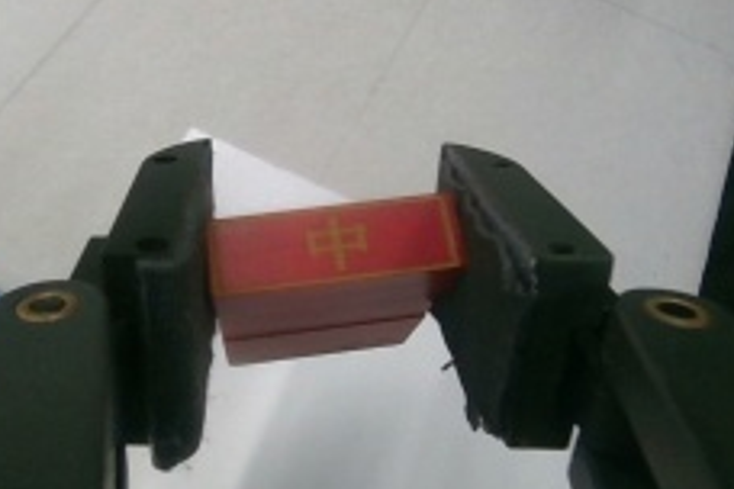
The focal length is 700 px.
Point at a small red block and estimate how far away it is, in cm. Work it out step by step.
Location: (329, 275)
Edge pixels: (212, 294), (461, 263)
Apparent span = sqrt((461 - 212)**2 + (294 - 263)**2) = 251 px
Physical span ~ 3.5 cm
Distance = focal length * physical span / apparent span = 700 * 3.5 / 251 = 9.8 cm
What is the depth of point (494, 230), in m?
0.090
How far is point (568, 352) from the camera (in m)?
0.084
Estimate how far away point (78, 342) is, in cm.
7.2
